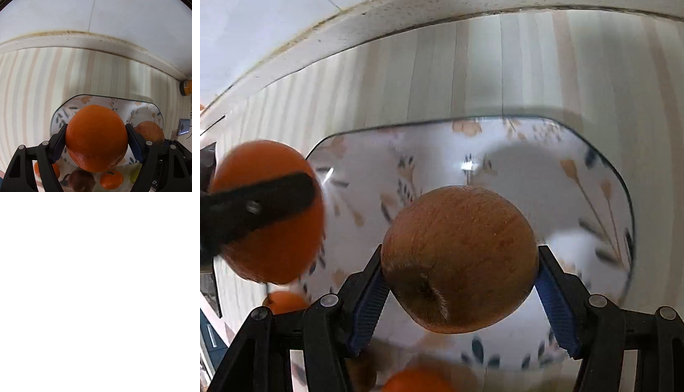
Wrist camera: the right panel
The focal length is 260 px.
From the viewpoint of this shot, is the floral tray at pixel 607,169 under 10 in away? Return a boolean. True
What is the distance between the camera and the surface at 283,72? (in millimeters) 277
